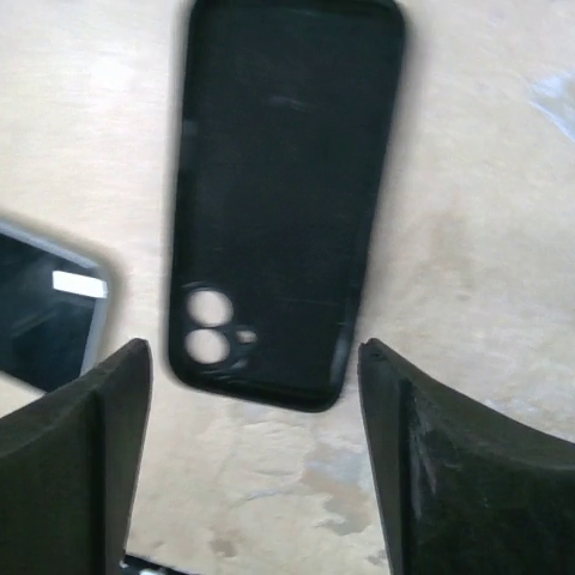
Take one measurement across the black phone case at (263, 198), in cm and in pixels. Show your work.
Actual size ≈ 7.6 cm
Edges: (175, 191), (375, 208)
Size in the image = √((375 − 175)² + (208 − 191)²) = 201 px
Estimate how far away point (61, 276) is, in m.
0.223
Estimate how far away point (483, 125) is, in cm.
17.3
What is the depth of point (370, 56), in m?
0.170
